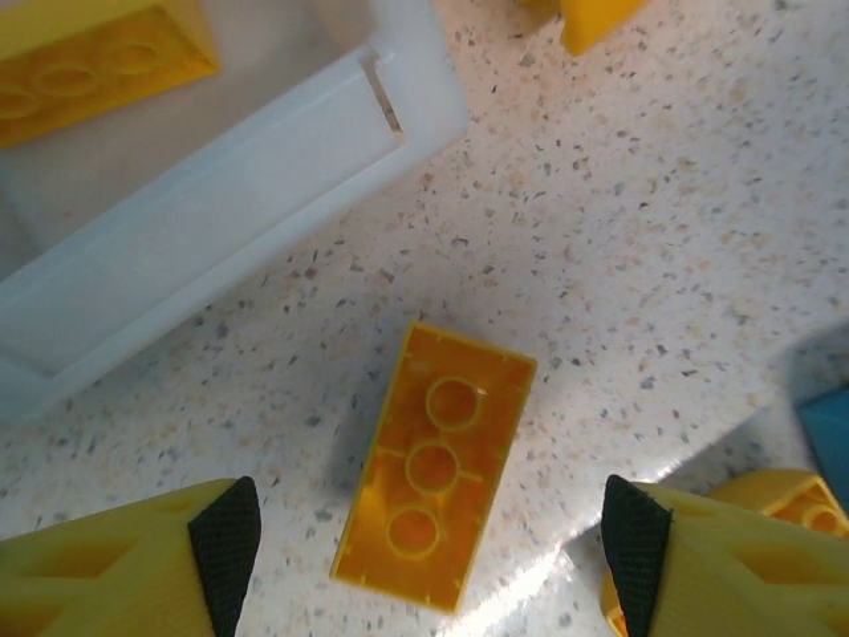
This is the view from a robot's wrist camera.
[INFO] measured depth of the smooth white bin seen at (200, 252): 10.4 cm.
